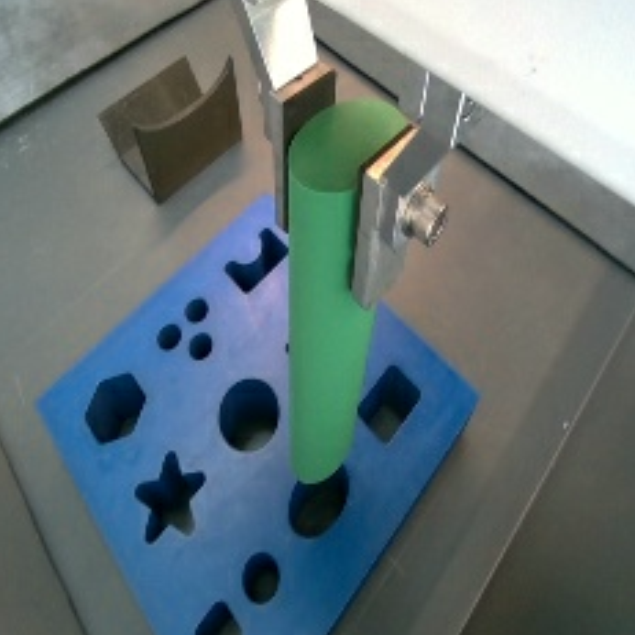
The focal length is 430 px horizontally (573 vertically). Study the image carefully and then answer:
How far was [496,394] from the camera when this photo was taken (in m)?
0.361

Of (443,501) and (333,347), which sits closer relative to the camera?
(333,347)

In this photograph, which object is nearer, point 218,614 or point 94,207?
point 218,614

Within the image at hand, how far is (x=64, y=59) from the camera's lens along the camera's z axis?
550 mm

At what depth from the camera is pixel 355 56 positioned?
0.561 meters

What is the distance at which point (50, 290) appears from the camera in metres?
0.414

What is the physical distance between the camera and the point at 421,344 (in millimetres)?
325

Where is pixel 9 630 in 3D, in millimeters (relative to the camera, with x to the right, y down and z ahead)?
(-189, 145, 255)

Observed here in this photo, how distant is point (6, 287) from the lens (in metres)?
0.417

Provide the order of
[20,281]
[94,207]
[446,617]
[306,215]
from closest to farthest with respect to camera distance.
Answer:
[306,215]
[446,617]
[20,281]
[94,207]

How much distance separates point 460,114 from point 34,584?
1.105ft

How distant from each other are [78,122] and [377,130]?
0.526 m

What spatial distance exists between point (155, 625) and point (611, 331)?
0.406 meters

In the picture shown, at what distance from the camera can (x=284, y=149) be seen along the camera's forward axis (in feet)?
0.434

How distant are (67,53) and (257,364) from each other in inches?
18.17

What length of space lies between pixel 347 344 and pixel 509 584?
0.203 metres

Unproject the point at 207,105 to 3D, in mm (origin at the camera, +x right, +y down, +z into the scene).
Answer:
(-116, -167, 454)

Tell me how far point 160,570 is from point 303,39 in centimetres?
23.7

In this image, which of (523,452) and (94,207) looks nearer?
(523,452)

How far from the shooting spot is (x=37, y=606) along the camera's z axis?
0.274m

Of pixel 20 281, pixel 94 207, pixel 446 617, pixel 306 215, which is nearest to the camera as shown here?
pixel 306 215

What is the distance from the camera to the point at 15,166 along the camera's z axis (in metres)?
0.495

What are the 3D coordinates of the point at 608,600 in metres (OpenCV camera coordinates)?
(0.139, 0.102, 0.205)
